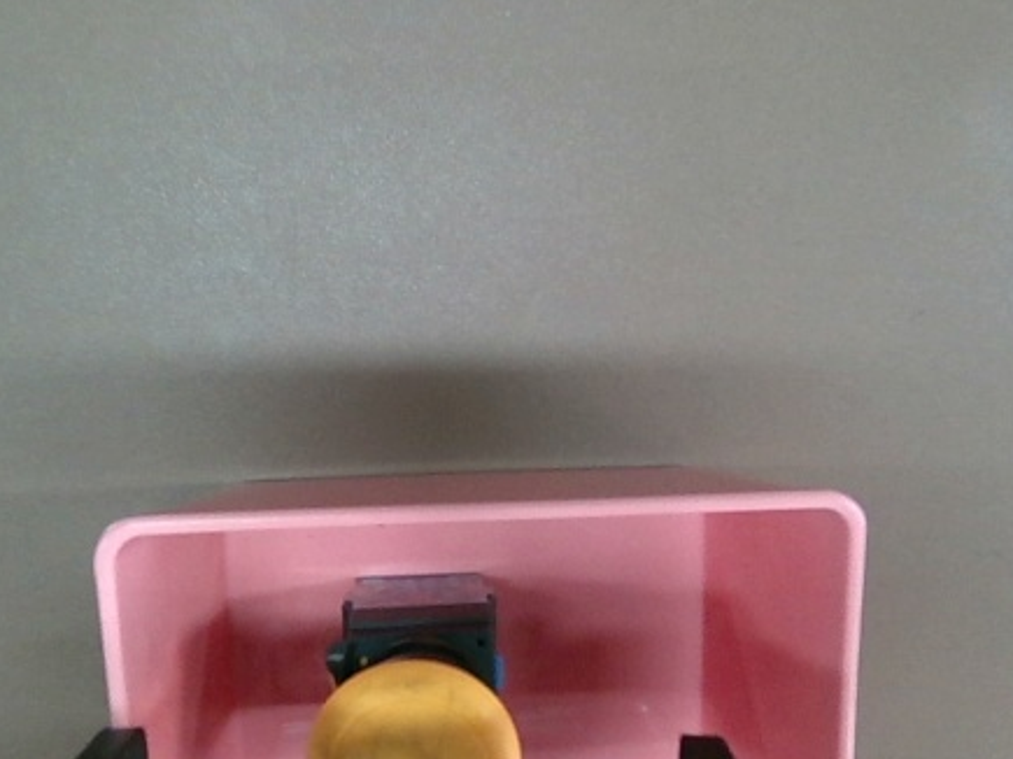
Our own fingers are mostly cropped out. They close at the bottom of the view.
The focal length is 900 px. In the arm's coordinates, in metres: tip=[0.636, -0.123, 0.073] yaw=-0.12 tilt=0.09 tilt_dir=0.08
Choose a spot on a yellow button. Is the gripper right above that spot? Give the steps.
Yellow button: pixel (415, 750)
Where the gripper would land: (421, 757)
Gap right in the image ≈ -0.002 m
Gap up in the image ≈ 0.006 m
Image right, in the arm's axes = (cos(yaw), sin(yaw)) = (cos(-0.12), sin(-0.12)) = (0.993, -0.120)
Image up, in the arm's axes = (-sin(yaw), cos(yaw)) = (0.120, 0.993)
Move = gap right × image right + gap up × image up = -0.002 × (0.993, -0.120) + 0.006 × (0.120, 0.993) = (-0.001, 0.006) m
Goal = tip + move = (0.636, -0.123) + (-0.001, 0.006) = (0.635, -0.117) m
Distance to move = √((-0.001)² + 0.006²) = 0.006 m
Lined up (within 0.02 m)? 0.006 < 0.02, so yes
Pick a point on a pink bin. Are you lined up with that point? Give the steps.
Pink bin: pixel (678, 601)
Where the gripper would land: (421, 757)
Gap right in the image ≈ 0.073 m
Gap up in the image ≈ 0.004 m
Image right, in the arm's axes = (cos(yaw), sin(yaw)) = (cos(-0.12), sin(-0.12)) = (0.993, -0.120)
Image up, in the arm's axes = (-sin(yaw), cos(yaw)) = (0.120, 0.993)
Move = gap right × image right + gap up × image up = 0.073 × (0.993, -0.120) + 0.004 × (0.120, 0.993) = (0.073, -0.005) m
Goal = tip + move = (0.636, -0.123) + (0.073, -0.005) = (0.709, -0.128) m
Distance to move = √(0.073² + (-0.005)²) = 0.073 m
Lined up (within 0.02 m)? 0.073 ≥ 0.02, so no
